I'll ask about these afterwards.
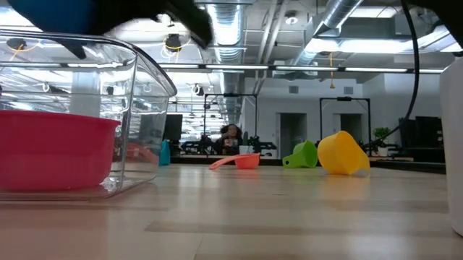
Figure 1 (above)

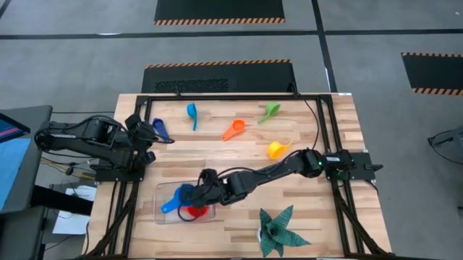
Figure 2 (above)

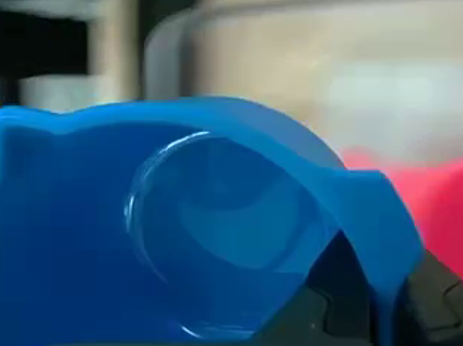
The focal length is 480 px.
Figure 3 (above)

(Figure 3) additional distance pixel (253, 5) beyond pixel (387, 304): 259mm
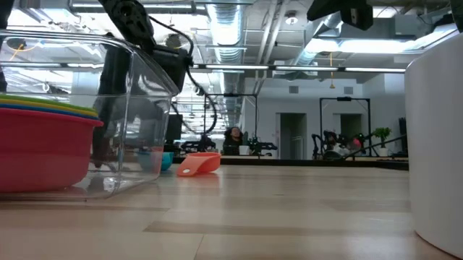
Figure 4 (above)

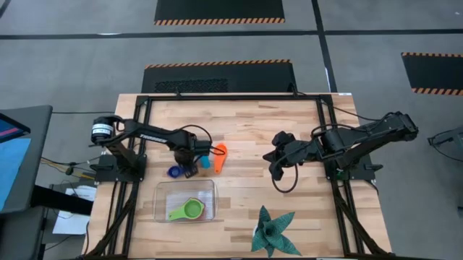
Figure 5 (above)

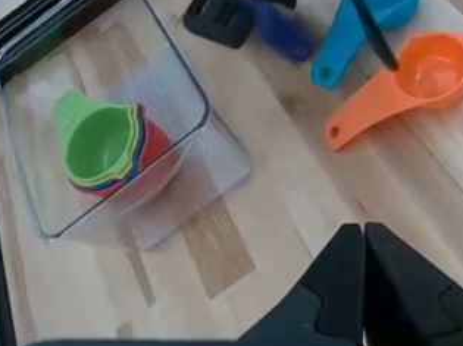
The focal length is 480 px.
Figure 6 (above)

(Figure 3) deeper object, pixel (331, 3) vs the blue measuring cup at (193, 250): pixel (331, 3)
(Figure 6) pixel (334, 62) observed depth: 398mm
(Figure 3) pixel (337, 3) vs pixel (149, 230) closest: pixel (149, 230)
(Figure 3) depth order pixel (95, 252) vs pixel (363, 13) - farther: pixel (363, 13)
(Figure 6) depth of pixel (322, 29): 448mm
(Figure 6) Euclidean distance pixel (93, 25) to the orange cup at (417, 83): 425mm
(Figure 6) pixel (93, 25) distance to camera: 622mm
